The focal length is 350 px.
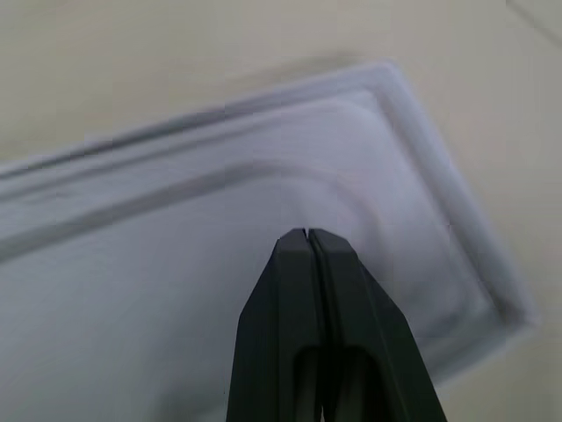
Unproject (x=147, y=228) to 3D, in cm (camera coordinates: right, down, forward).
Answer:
(-3.5, 0.5, 9.4)

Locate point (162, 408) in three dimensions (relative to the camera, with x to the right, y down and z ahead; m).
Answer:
(-0.025, 0.044, 0.076)

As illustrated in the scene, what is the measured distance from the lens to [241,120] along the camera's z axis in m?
0.10

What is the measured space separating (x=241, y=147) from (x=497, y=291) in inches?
3.23

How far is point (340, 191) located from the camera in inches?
4.14

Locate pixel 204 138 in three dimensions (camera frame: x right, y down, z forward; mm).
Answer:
(-21, -21, 102)

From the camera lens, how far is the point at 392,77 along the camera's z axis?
0.12 meters

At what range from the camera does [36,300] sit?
0.09 m

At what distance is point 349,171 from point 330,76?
0.03 meters

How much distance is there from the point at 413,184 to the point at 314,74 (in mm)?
47

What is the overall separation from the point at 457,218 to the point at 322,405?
6.8cm

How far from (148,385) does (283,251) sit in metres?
0.04

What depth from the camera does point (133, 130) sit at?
9.9 centimetres

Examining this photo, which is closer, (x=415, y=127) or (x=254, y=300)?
(x=254, y=300)

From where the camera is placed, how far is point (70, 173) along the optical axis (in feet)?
0.31

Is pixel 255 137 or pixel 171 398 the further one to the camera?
pixel 255 137

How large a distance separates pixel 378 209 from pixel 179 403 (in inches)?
2.88

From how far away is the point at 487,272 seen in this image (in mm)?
95

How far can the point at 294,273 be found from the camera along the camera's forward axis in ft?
0.23

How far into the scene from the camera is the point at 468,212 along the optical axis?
100mm

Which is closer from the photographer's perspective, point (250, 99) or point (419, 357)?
point (419, 357)
